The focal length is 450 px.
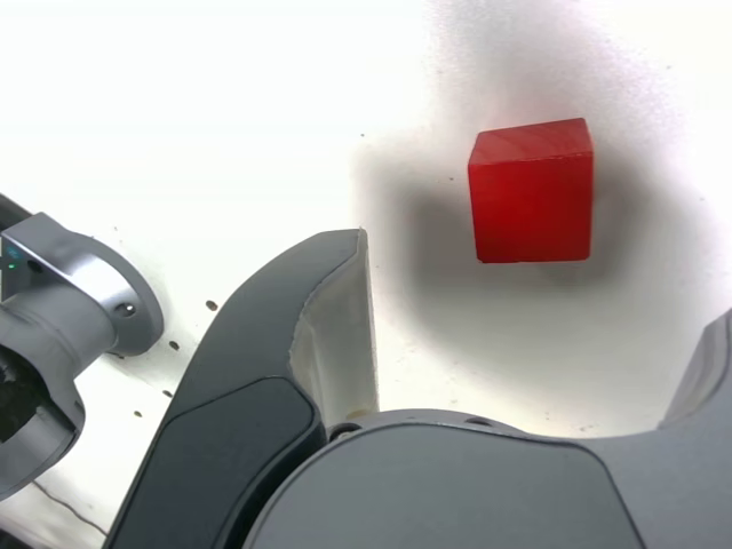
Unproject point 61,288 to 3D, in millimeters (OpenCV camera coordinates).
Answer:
(-195, 9, 287)

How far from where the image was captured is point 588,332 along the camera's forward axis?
0.726 ft

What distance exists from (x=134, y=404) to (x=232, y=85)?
1.084ft

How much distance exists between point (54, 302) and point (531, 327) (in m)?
0.286

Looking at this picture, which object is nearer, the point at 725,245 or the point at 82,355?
the point at 725,245

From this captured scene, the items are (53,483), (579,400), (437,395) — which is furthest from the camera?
(53,483)

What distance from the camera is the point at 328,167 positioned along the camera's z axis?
0.215m

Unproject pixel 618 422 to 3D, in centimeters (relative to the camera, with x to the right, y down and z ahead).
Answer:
(14.3, 8.2, 24.7)

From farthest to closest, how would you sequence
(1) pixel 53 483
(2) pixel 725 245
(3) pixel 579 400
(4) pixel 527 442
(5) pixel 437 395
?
(1) pixel 53 483 > (5) pixel 437 395 > (3) pixel 579 400 > (2) pixel 725 245 > (4) pixel 527 442

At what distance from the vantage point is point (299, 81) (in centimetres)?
19.6

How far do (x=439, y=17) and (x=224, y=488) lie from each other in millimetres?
171

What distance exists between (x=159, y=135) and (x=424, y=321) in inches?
6.87

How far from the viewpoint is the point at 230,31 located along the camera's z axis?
19.2 cm

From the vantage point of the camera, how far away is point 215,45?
198mm

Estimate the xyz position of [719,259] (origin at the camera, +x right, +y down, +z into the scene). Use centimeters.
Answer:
(14.7, -0.7, 18.2)

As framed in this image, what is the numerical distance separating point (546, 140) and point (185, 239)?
0.209 metres

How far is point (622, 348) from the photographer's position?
8.66 inches

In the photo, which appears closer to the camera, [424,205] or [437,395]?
[424,205]

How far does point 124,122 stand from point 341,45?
5.18 inches

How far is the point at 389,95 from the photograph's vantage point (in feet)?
0.613

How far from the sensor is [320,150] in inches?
8.30

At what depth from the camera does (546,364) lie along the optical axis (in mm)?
240

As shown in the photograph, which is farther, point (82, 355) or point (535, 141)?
point (82, 355)
